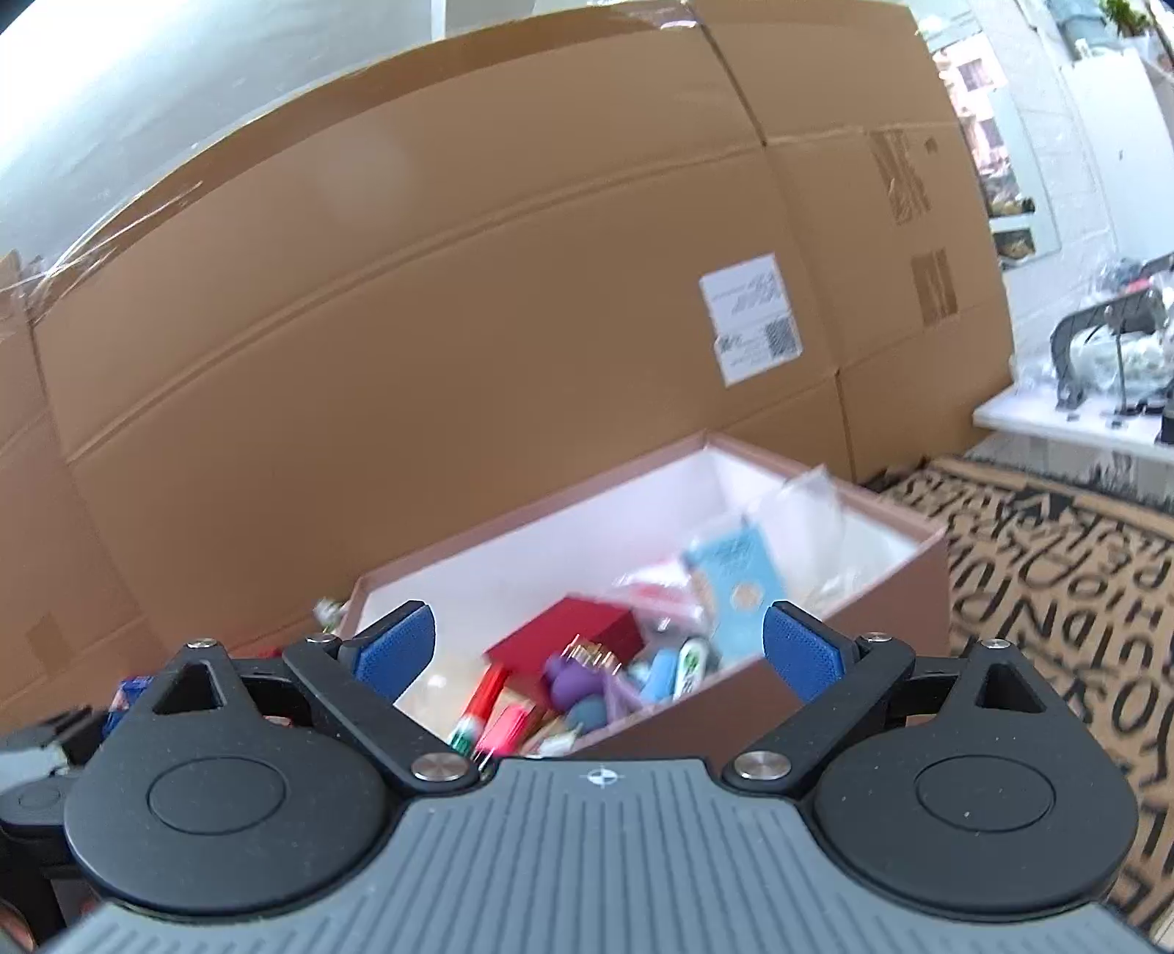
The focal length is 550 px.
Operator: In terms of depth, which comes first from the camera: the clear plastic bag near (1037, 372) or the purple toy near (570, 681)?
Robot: purple toy
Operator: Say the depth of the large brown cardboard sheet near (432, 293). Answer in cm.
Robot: 36.7
